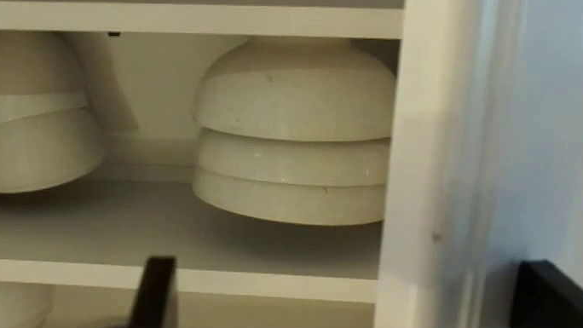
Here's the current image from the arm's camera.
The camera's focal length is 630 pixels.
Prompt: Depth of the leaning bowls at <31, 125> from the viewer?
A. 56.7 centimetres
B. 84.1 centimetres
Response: A

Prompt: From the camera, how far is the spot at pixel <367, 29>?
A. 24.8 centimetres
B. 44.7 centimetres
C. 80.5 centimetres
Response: B

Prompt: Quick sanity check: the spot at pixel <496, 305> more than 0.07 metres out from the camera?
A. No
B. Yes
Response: B

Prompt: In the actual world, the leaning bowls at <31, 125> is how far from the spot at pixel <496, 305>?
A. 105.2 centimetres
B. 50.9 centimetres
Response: B

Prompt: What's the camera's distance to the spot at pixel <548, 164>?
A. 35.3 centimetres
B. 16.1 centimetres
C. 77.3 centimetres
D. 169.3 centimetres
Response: B

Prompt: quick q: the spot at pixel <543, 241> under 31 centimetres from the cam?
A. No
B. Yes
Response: B

